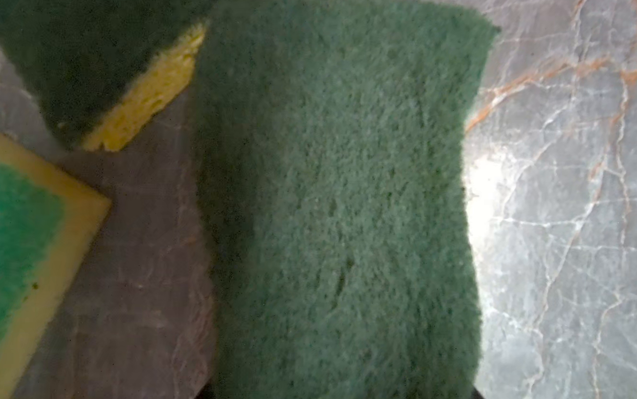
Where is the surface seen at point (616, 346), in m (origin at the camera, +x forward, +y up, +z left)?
(0.094, -0.042, -0.091)

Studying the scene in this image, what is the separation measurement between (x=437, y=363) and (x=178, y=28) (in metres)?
0.091

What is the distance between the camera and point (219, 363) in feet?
0.236

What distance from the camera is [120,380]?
0.338ft

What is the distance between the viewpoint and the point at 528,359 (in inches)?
3.75

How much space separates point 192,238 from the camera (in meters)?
0.101

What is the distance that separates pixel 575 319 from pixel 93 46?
14.7 cm

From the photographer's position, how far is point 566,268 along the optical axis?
0.094 meters

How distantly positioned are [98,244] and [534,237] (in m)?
0.132

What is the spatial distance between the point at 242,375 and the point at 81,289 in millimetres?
66

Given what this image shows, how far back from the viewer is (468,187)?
96 millimetres

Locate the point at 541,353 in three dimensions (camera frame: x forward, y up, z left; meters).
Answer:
(0.095, -0.044, -0.068)

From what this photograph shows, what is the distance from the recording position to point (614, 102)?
93mm

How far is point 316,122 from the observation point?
7.1cm
